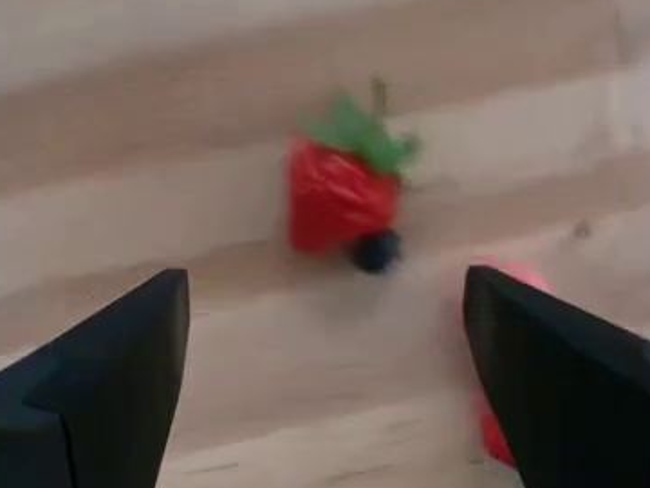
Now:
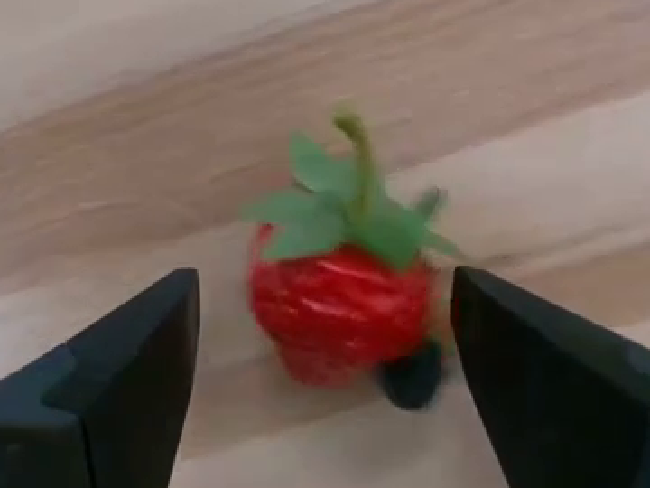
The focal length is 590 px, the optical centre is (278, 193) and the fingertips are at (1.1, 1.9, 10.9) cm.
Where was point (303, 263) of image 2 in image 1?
[331, 158]
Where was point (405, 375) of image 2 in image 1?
[372, 246]
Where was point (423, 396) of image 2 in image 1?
[380, 263]
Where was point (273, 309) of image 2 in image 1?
[307, 185]
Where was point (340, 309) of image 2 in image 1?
[349, 192]
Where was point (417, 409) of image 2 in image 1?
[375, 272]
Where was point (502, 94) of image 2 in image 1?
[444, 79]
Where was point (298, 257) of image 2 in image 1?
[329, 153]
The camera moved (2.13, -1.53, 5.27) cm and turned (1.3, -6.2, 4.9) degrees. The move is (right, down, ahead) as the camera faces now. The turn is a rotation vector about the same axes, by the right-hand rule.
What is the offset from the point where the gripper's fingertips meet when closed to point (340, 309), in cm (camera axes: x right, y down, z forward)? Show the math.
Match in image 1: (349, 192)
Lens distortion: small
Corrected for the turn = (349, 192) rotated by (-1.3, 6.2, -4.9) degrees = (415, 197)
Disparity in y = 197 - 309 = -112 px
Pixels from centre = 197 - 193 = 4 px
Depth = (focal length × move down - pixels from centre × move ahead) / disparity = (590 × (-1.53) - 4 × 5.27) / (-112) = (-902.7 - 21.08) / (-112) = -923.78 / (-112) = 8.2 cm
Right of the camera = (x - centre x) × depth / focal length = (340 - 278) × 8.2 / 590 = 0.9 cm
Down from the camera = (y - centre y) × depth / focal length = (309 - 193) × 8.2 / 590 = 1.6 cm
From the fingertips = (right, down, depth) - fingertips = (0.9, 1.6, 8.2) - (1.1, 1.9, 10.9) = (-0.2, -0.3, -2.7) cm
Would closing now pinch that exact spot? maybe
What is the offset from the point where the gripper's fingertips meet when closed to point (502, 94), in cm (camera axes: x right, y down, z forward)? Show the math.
Match in image 1: (444, 79)
Lens distortion: small
Corrected for the turn = (444, 79) rotated by (-1.3, 6.2, -4.9) degrees = (504, 72)
Disparity in y = 72 - 94 = -22 px
Pixels from centre = 72 - 193 = -121 px
Depth = (focal length × move down - pixels from centre × move ahead) / disparity = (590 × (-1.53) - (-121) × 5.27) / (-22) = (-902.7 - (-637.67)) / (-22) = -265.03 / (-22) = 12.0 cm
Right of the camera = (x - centre x) × depth / focal length = (502 - 278) × 12.0 / 590 = 4.6 cm
Down from the camera = (y - centre y) × depth / focal length = (94 - 193) × 12.0 / 590 = -2.0 cm
From the fingertips = (right, down, depth) - fingertips = (4.6, -2.0, 12.0) - (1.1, 1.9, 10.9) = (3.5, -3.9, 1.1) cm
Would closing now pinch that exact spot? no
